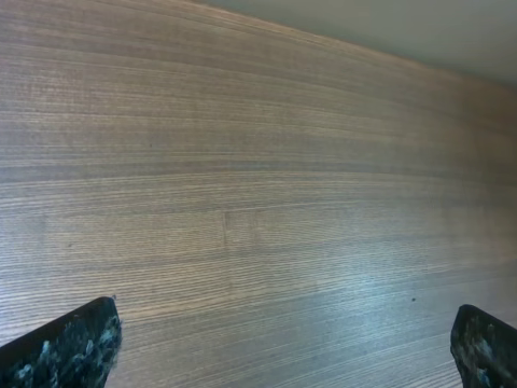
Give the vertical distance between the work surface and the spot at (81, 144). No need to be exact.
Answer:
0 cm.
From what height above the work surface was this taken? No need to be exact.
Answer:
36 cm.
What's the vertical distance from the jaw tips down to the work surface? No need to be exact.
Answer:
27 cm.
